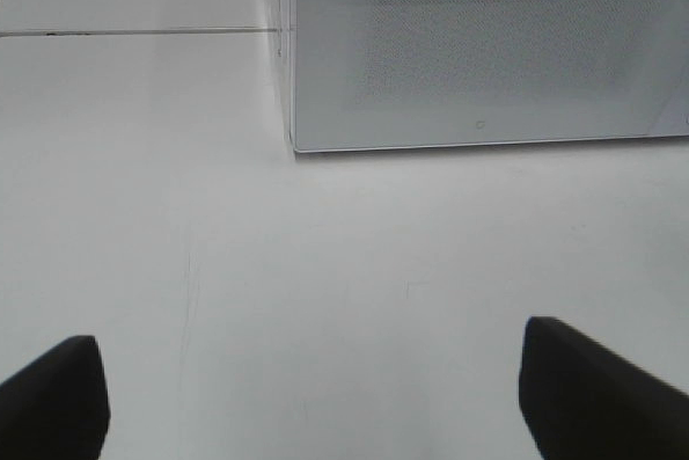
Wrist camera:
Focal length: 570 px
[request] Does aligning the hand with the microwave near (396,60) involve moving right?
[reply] yes
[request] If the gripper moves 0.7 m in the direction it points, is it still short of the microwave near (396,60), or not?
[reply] no
